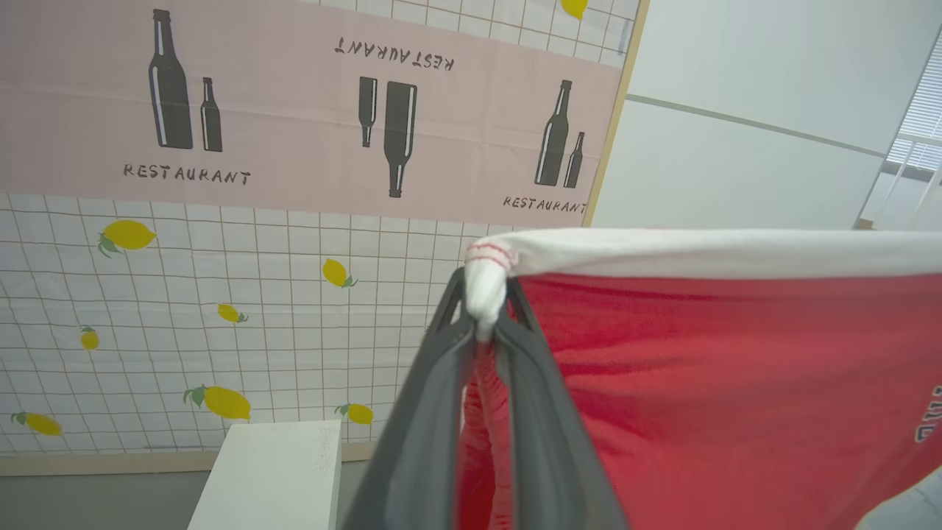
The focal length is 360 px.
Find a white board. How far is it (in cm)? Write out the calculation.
Position in the image: (273, 484)
Endpoints: (210, 475), (339, 475)
Size in pixels = 339 - 210 = 129 px
Real size ≈ 22.8 cm
Depth = focal length × real size / size in pixels = 360 × 22.8 / 129 = 63.6 cm
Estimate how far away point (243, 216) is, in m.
0.559
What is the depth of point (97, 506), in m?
0.638
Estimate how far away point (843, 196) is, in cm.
116.9
